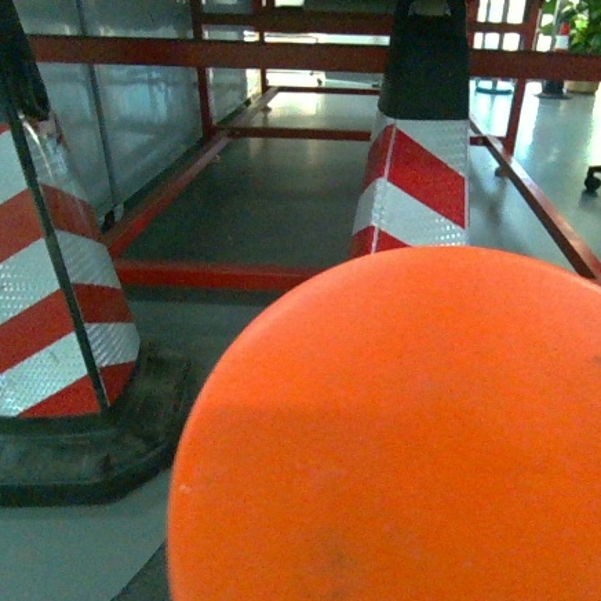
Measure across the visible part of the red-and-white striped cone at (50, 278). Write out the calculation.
Physical size: about 55.9 cm
Endpoints: (41, 82), (62, 502)
Size in the image = sqrt((62 - 41)^2 + (502 - 82)^2) = 421 px
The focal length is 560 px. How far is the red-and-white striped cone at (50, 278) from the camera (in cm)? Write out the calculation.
Distance = focal length * physical size / size in the image = 560 * 55.9 / 421 = 74.4 cm
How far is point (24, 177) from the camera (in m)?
0.663
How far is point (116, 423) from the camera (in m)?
0.837
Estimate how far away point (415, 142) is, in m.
0.698
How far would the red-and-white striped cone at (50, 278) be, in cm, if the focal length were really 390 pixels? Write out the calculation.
Distance = focal length * physical size / size in the image = 390 * 55.9 / 421 = 51.8 cm
